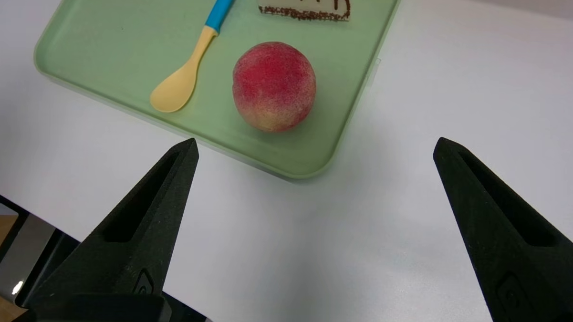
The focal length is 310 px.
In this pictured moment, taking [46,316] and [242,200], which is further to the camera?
[242,200]

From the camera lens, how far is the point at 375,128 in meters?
0.284

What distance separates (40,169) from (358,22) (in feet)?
1.244

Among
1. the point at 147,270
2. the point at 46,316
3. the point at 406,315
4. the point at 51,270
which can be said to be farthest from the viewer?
the point at 51,270

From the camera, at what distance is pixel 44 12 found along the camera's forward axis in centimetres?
39.6

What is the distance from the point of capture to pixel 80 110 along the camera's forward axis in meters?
0.351

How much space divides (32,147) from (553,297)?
0.453 metres

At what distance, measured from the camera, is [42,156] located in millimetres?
347

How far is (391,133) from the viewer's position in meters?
0.280

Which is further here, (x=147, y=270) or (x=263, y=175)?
(x=263, y=175)

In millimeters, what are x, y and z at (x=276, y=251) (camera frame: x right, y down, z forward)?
(-9, 81, 276)

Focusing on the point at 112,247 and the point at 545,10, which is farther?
the point at 545,10

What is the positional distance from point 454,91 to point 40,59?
46.3cm

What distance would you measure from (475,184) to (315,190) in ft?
0.644

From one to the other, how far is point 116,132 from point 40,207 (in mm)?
115

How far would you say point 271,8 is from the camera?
318mm

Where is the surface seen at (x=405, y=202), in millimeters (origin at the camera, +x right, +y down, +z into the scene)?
(102, 35, 265)

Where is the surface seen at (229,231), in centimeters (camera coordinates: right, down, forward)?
(-5.3, 6.5, 28.9)

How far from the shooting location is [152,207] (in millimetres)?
83

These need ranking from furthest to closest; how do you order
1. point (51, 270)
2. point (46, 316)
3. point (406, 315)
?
point (51, 270), point (406, 315), point (46, 316)

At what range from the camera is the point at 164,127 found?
12.79 inches

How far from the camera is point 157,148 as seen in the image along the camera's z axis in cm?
32.2

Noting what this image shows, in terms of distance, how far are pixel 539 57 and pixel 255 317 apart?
33.9cm
